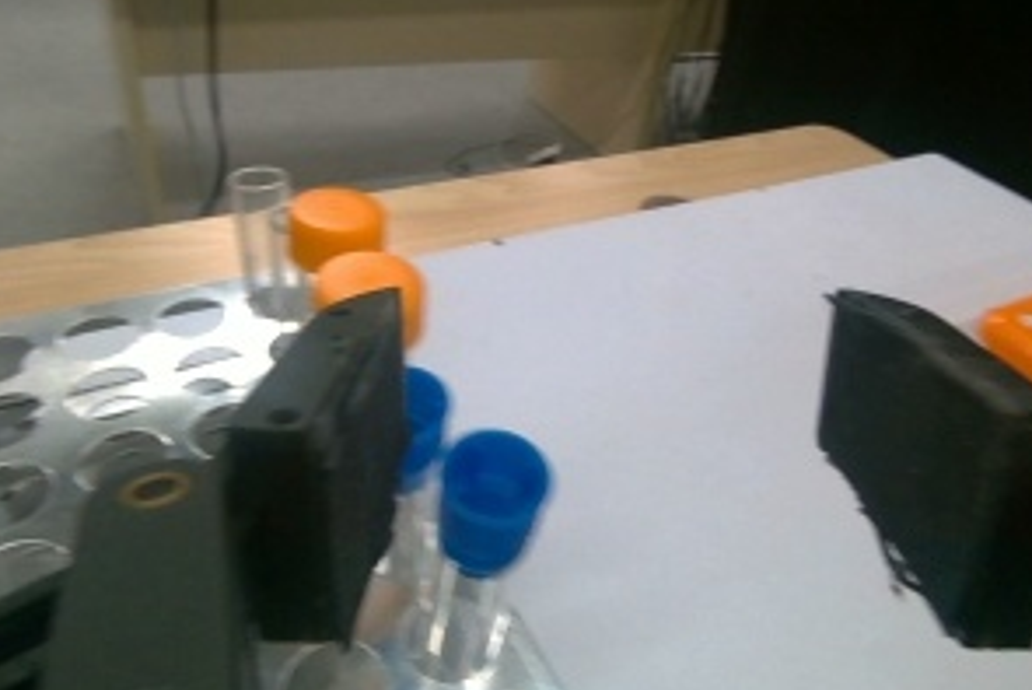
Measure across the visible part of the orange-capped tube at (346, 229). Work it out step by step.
True size ≈ 1.8 cm
Edges: (292, 229), (383, 229)
Apparent size = 383 - 292 = 91 px
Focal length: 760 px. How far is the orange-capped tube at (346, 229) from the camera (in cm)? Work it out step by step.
Distance = focal length * true size / apparent size = 760 * 1.8 / 91 = 15.0 cm
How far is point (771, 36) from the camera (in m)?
1.388
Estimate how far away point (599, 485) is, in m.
0.280
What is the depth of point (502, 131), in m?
2.149
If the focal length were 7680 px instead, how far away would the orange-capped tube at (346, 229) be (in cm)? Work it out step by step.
Distance = focal length * true size / apparent size = 7680 * 1.8 / 91 = 151.9 cm
